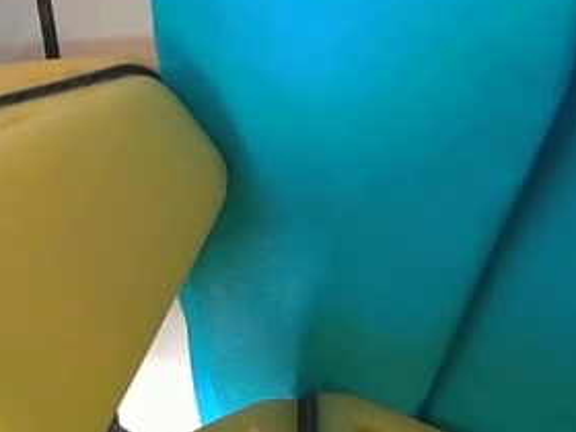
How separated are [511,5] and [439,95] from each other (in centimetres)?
1.0

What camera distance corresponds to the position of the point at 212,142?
0.291 feet

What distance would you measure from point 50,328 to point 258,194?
0.087 ft

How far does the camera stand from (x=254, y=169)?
87mm

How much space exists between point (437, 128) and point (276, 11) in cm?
1.9

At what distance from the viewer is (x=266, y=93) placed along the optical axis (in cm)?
8.0

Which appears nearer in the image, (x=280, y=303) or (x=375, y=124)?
(x=375, y=124)

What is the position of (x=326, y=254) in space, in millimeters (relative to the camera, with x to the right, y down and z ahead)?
(4, 4, 85)

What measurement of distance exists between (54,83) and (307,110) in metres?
0.028

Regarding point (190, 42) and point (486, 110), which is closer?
point (486, 110)

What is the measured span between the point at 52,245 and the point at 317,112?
27 millimetres

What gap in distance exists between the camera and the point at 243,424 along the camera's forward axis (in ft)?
0.276

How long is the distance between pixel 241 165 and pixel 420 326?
0.083ft

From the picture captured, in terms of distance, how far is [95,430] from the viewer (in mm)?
74

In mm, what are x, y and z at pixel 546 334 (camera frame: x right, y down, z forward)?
(23, 10, 73)

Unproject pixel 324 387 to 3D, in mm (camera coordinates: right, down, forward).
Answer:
(4, 19, 94)

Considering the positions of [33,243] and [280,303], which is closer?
[33,243]

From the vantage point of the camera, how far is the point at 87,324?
0.075 meters

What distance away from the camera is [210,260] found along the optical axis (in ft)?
0.325

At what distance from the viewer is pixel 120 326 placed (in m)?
0.076

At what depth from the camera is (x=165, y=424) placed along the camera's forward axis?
12.6 cm
